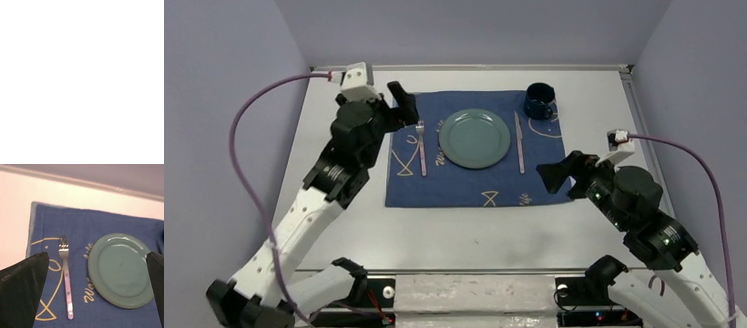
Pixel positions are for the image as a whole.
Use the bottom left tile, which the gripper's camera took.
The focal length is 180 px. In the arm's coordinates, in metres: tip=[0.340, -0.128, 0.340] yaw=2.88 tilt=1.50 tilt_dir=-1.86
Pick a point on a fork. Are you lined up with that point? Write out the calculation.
Fork: at (67, 279)
Spot straight below the gripper: (54, 318)
Error right in the picture ≈ 0.017 m
Error up in the picture ≈ 0.090 m
Picture right, in the arm's axes = (cos(yaw), sin(yaw)) = (cos(2.88), sin(2.88)) = (-0.966, 0.259)
Picture up, in the arm's axes = (-sin(yaw), cos(yaw)) = (-0.259, -0.966)
Move = error right × picture right + error up × picture up = 0.017 × (-0.966, 0.259) + 0.090 × (-0.259, -0.966) = (-0.040, -0.083) m
Target = tip + move = (0.340, -0.128) + (-0.040, -0.083) = (0.300, -0.211) m
Distance to move = √((-0.040)² + (-0.083)²) = 0.092 m
Lined up (within 0.02 m)? 0.092 ≥ 0.02, so no
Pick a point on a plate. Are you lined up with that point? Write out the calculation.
Plate: at (122, 269)
Spot straight below the gripper: (54, 318)
Error right in the picture ≈ 0.167 m
Error up in the picture ≈ 0.135 m
Picture right, in the arm's axes = (cos(yaw), sin(yaw)) = (cos(2.88), sin(2.88)) = (-0.966, 0.259)
Picture up, in the arm's axes = (-sin(yaw), cos(yaw)) = (-0.259, -0.966)
Move = error right × picture right + error up × picture up = 0.167 × (-0.966, 0.259) + 0.135 × (-0.259, -0.966) = (-0.196, -0.087) m
Target = tip + move = (0.340, -0.128) + (-0.196, -0.087) = (0.144, -0.215) m
Distance to move = √((-0.196)² + (-0.087)²) = 0.214 m
Lined up (within 0.02 m)? 0.214 ≥ 0.02, so no
